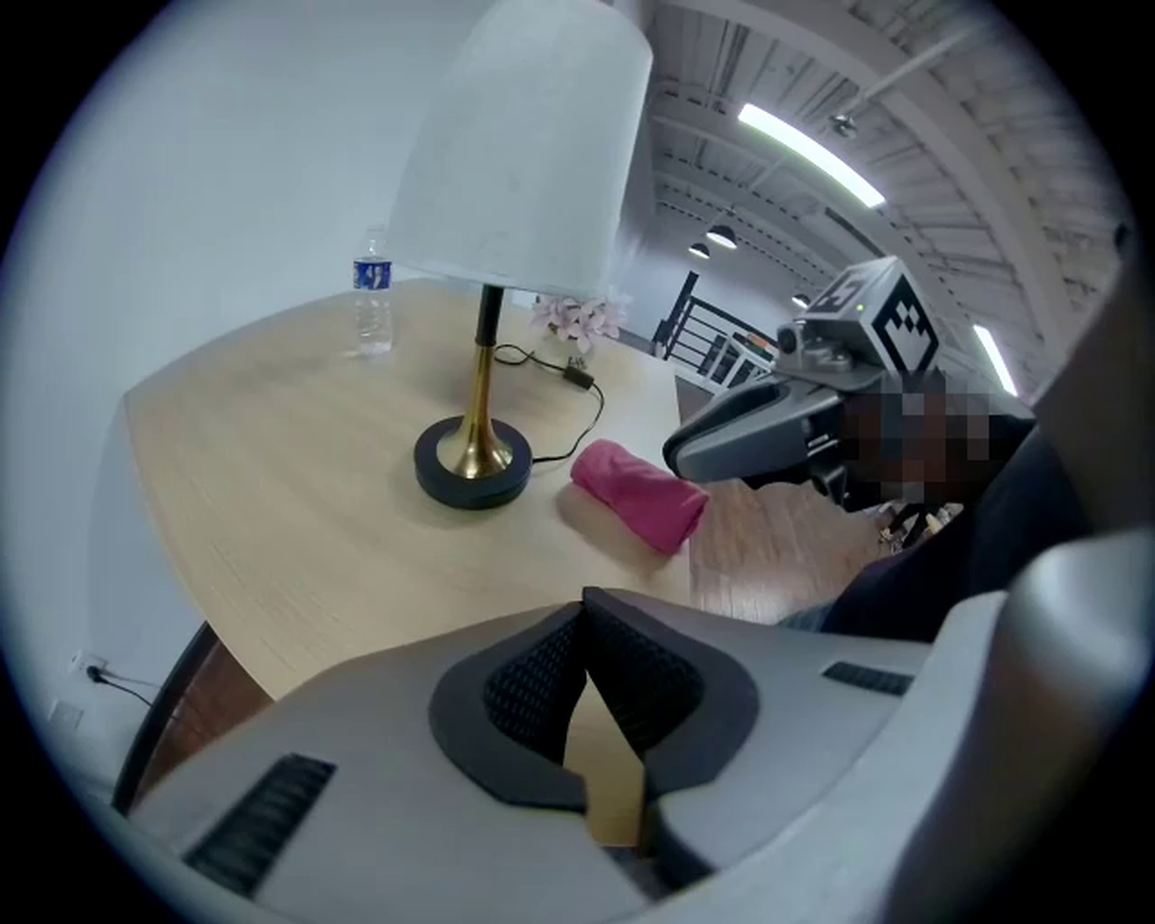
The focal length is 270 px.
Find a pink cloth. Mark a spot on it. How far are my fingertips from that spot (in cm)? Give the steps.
Where the fingertips would meet: pixel (598, 583), depth ~ 11.0 cm
Pink cloth: pixel (659, 506), depth ~ 28.3 cm
Ahead = object depth - fingertip depth = 28.3 - 11.0 = 17.3 cm
Right of the fingertips ~ 7.8 cm
Down from the fingertips ~ -0.2 cm
Total distance = sqrt(ahead**2 + right**2 + down**2) = sqrt(17.3**2 + 7.8**2 + (-0.2)**2) = 19.0 cm
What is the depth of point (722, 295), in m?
4.113
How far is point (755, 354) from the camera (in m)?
2.406
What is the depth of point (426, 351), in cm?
46.5
